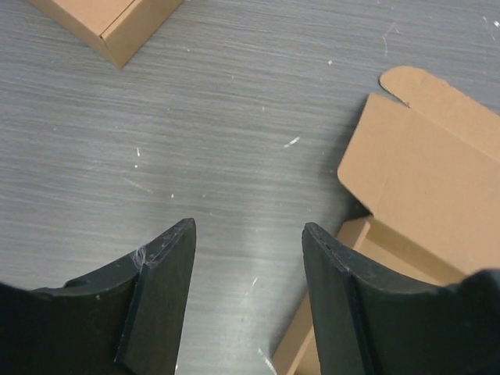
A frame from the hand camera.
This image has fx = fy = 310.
Question: Would you say the box seen at (115, 27) is less than 6 in from the gripper's fingertips? Reply YES or NO.
Answer: NO

